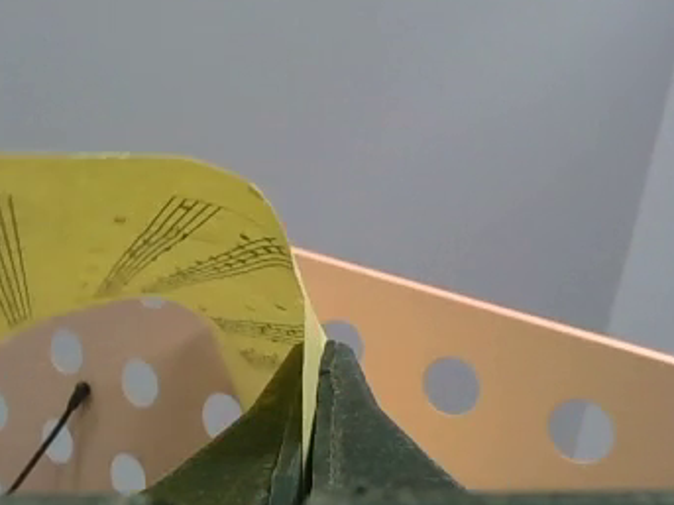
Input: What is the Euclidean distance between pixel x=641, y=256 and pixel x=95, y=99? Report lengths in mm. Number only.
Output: 457
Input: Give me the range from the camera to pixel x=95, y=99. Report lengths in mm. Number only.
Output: 586
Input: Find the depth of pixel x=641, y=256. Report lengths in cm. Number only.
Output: 64.0
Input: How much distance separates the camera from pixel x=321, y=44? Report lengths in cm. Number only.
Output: 59.7
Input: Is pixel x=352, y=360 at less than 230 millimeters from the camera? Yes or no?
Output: yes
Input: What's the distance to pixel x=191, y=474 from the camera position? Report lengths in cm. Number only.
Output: 8.6
